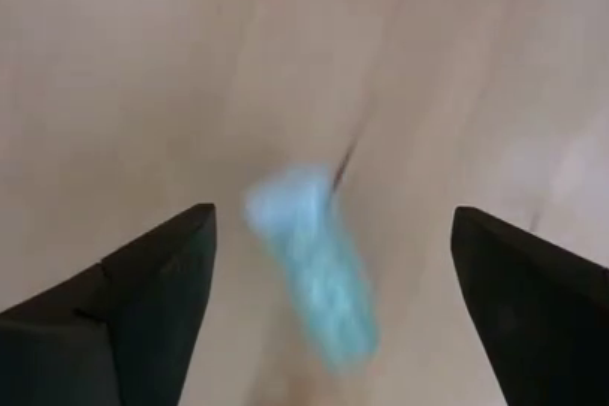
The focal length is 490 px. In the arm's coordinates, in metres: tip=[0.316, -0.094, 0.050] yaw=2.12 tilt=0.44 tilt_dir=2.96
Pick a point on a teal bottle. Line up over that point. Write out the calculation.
Teal bottle: pixel (316, 265)
Spot straight below the gripper: (270, 200)
Gap right in the image ≈ 0.017 m
Gap up in the image ≈ -0.023 m
Image right, in the arm's axes = (cos(yaw), sin(yaw)) = (cos(2.12), sin(2.12)) = (-0.522, 0.853)
Image up, in the arm's axes = (-sin(yaw), cos(yaw)) = (-0.853, -0.522)
Move = gap right · image right + gap up · image up = 0.017 · (-0.522, 0.853) + (-0.023) · (-0.853, -0.522) = (0.011, 0.027) m
Target = tip + move = (0.316, -0.094) + (0.011, 0.027) = (0.327, -0.067) m
Distance to move = √(0.011² + 0.027²) = 0.029 m
Lined up before the move (within 0.02 m)? 0.029 ≥ 0.02, so no
